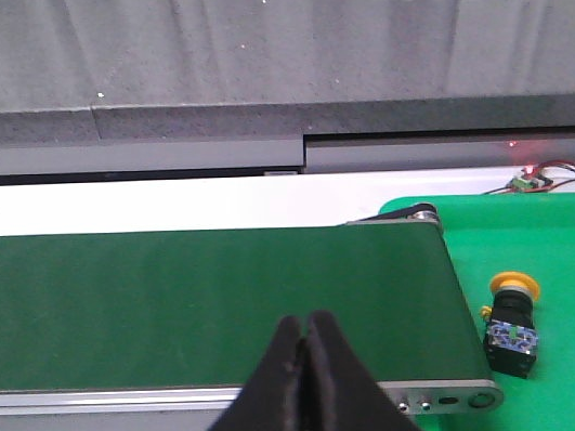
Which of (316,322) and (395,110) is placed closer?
(316,322)

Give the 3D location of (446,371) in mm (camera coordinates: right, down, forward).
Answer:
(96, 94, 322)

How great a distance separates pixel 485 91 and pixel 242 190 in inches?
11.06

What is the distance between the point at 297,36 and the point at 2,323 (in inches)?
19.61

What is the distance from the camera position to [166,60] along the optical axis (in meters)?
0.650

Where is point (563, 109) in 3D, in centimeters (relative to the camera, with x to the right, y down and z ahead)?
(29.1, -11.1, 55.8)

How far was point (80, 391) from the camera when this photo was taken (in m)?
0.326

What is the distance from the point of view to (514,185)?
0.567 m

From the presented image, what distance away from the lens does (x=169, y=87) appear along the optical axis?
0.590 m

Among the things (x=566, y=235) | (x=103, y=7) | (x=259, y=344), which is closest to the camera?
(x=259, y=344)

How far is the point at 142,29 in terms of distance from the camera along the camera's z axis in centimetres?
73.4

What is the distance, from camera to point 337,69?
0.614m

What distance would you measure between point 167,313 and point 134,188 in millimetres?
270

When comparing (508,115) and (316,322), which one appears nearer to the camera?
(316,322)

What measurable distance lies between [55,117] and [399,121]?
14.12 inches

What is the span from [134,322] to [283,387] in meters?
0.303

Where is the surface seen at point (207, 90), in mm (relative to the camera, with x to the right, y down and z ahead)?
(-87, -136, 581)

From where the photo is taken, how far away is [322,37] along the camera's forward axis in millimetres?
696

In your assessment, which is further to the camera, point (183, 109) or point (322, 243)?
point (183, 109)

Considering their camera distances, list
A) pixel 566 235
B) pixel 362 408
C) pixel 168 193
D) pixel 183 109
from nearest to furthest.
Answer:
pixel 362 408, pixel 566 235, pixel 183 109, pixel 168 193

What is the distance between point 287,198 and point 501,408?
298 mm

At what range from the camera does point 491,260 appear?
0.488m

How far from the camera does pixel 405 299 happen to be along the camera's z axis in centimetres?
37.0
